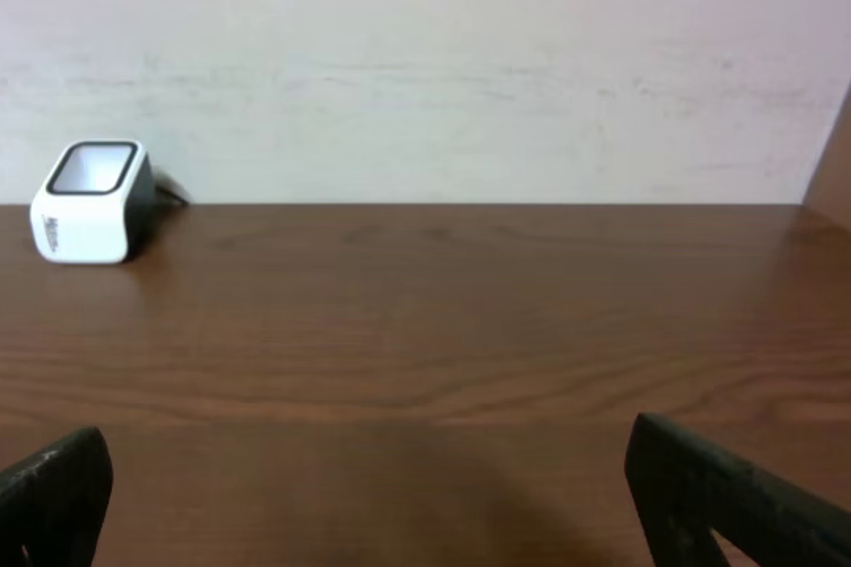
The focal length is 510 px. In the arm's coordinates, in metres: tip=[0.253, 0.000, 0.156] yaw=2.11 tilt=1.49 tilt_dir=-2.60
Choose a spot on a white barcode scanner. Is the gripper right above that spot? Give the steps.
White barcode scanner: pixel (93, 203)
Spot straight below the gripper: below the image
Gap right in the image ≈ -0.242 m
Gap up in the image ≈ 0.369 m
Image right, in the arm's axes = (cos(yaw), sin(yaw)) = (cos(2.11), sin(2.11)) = (-0.513, 0.858)
Image up, in the arm's axes = (-sin(yaw), cos(yaw)) = (-0.858, -0.513)
Move = gap right × image right + gap up × image up = -0.242 × (-0.513, 0.858) + 0.369 × (-0.858, -0.513) = (-0.192, -0.397) m
Goal = tip + move = (0.253, 0.000) + (-0.192, -0.397) = (0.061, -0.397) m
Distance to move = √((-0.192)² + (-0.397)²) = 0.441 m
Lined up (within 0.02 m)? 0.441 ≥ 0.02, so no
